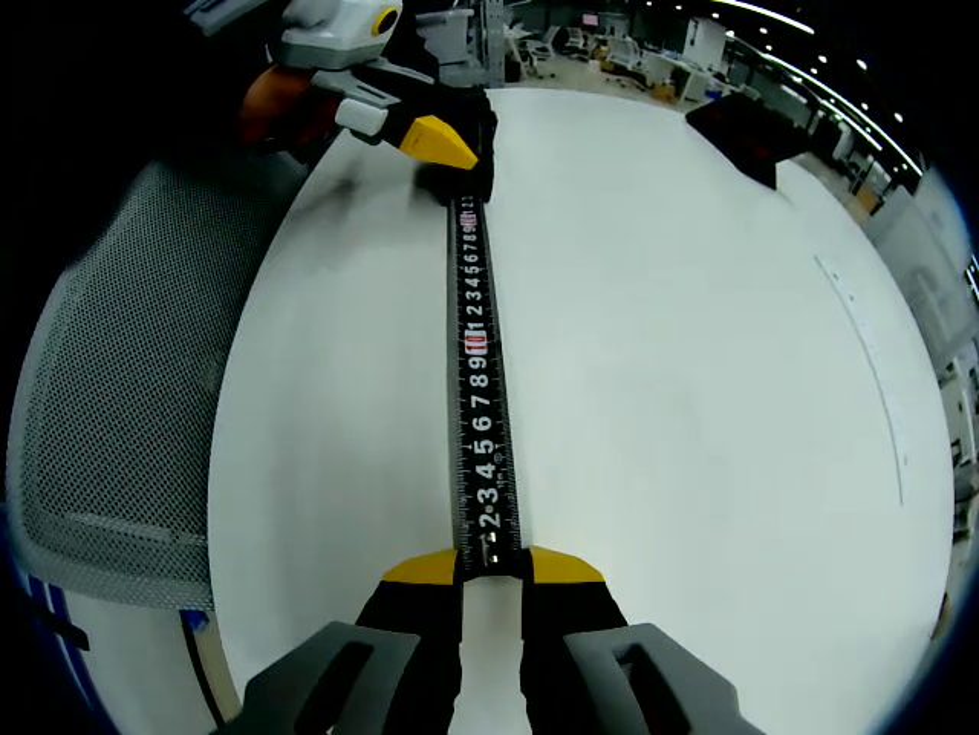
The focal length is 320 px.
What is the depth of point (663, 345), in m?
0.16
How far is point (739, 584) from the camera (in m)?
0.11
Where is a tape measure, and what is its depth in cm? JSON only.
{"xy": [484, 483], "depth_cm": 11.9}
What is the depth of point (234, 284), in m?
0.20
